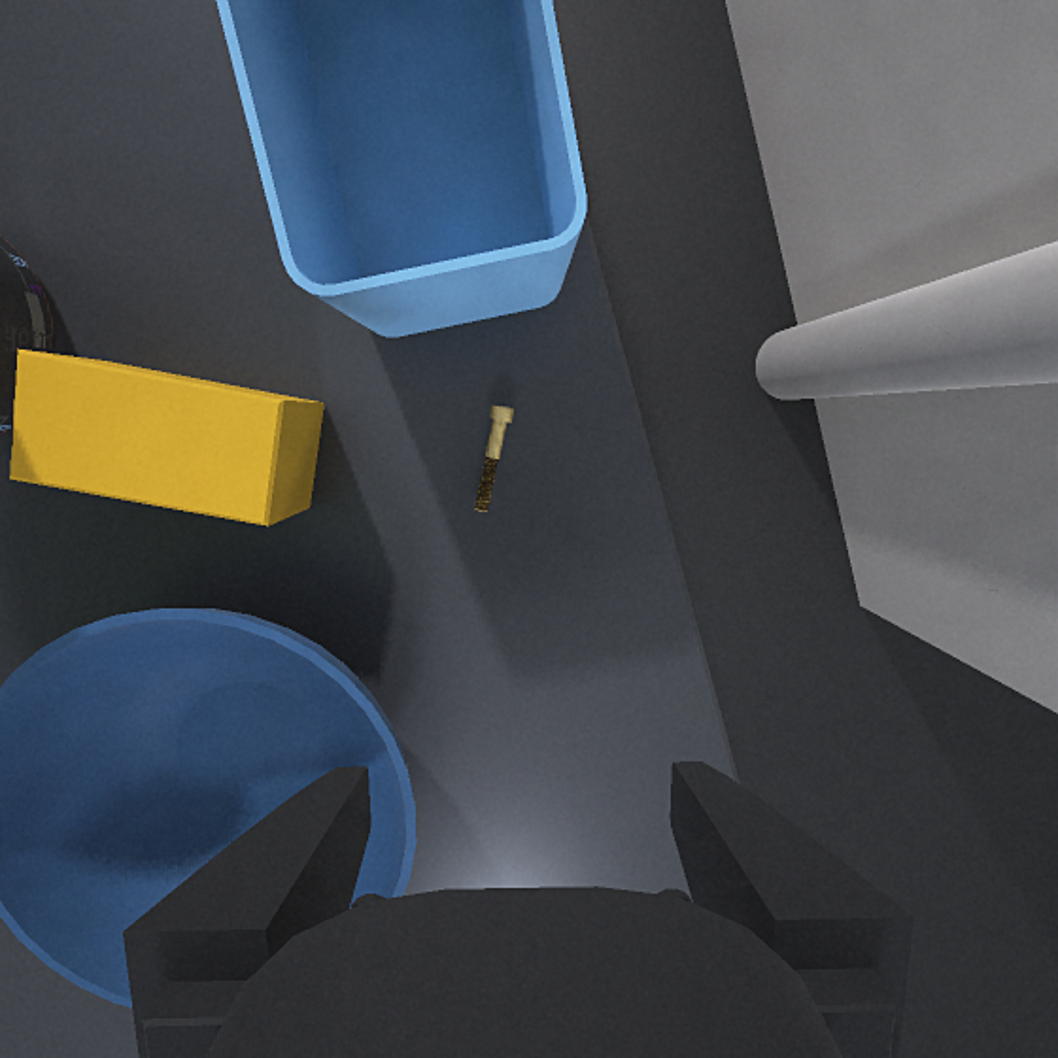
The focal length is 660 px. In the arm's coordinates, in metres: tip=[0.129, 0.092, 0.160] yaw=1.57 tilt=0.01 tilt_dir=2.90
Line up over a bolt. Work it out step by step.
Bolt: pixel (492, 454)
Going straight down, the gripper lands at: (518, 635)
Error right in the picture ≈ -0.009 m
Error up in the picture ≈ 0.064 m
Picture right, in the arm's axes = (cos(yaw), sin(yaw)) = (cos(1.57), sin(1.57)) = (0.001, 1.000)
Picture up, in the arm's axes = (-sin(yaw), cos(yaw)) = (-1.000, 0.001)
Move = error right · picture right + error up · picture up = -0.009 · (0.001, 1.000) + 0.064 · (-1.000, 0.001) = (-0.064, -0.009) m
New position = tip + move = (0.129, 0.092) + (-0.064, -0.009) = (0.065, 0.083) m
Distance to move = √((-0.064)² + (-0.009)²) = 0.065 m
Lined up to begin with (within 0.02 m)? 0.065 ≥ 0.02, so no
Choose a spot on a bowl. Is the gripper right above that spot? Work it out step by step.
Bowl: pixel (170, 771)
Going straight down, the gripper lands at: (518, 635)
Error right in the picture ≈ -0.126 m
Error up in the picture ≈ -0.048 m
Picture right, in the arm's axes = (cos(yaw), sin(yaw)) = (cos(1.57), sin(1.57)) = (0.001, 1.000)
Picture up, in the arm's axes = (-sin(yaw), cos(yaw)) = (-1.000, 0.001)
Move = error right · picture right + error up · picture up = -0.126 · (0.001, 1.000) + (-0.048) · (-1.000, 0.001) = (0.048, -0.126) m
New position = tip + move = (0.129, 0.092) + (0.048, -0.126) = (0.177, -0.034) m
Distance to move = √(0.048² + (-0.126)²) = 0.135 m
Lined up (within 0.02 m)? 0.135 ≥ 0.02, so no
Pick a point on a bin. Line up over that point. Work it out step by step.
Bin: pixel (412, 153)
Going straight down, the gripper lands at: (518, 635)
Error right in the picture ≈ -0.032 m
Error up in the picture ≈ 0.158 m
Picture right, in the arm's axes = (cos(yaw), sin(yaw)) = (cos(1.57), sin(1.57)) = (0.001, 1.000)
Picture up, in the arm's axes = (-sin(yaw), cos(yaw)) = (-1.000, 0.001)
Move = error right · picture right + error up · picture up = -0.032 · (0.001, 1.000) + 0.158 · (-1.000, 0.001) = (-0.158, -0.032) m
New position = tip + move = (0.129, 0.092) + (-0.158, -0.032) = (-0.029, 0.060) m
Distance to move = √((-0.158)² + (-0.032)²) = 0.161 m
Lined up to begin with (within 0.02 m)? 0.161 ≥ 0.02, so no
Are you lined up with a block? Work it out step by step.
Block: pixel (163, 439)
Going straight down, the gripper lands at: (518, 635)
Error right in the picture ≈ -0.098 m
Error up in the picture ≈ 0.071 m
Picture right, in the arm's axes = (cos(yaw), sin(yaw)) = (cos(1.57), sin(1.57)) = (0.001, 1.000)
Picture up, in the arm's axes = (-sin(yaw), cos(yaw)) = (-1.000, 0.001)
Move = error right · picture right + error up · picture up = -0.098 · (0.001, 1.000) + 0.071 · (-1.000, 0.001) = (-0.071, -0.098) m
New position = tip + move = (0.129, 0.092) + (-0.071, -0.098) = (0.058, -0.006) m
Distance to move = √((-0.071)² + (-0.098)²) = 0.121 m
Lined up (within 0.02 m)? 0.121 ≥ 0.02, so no
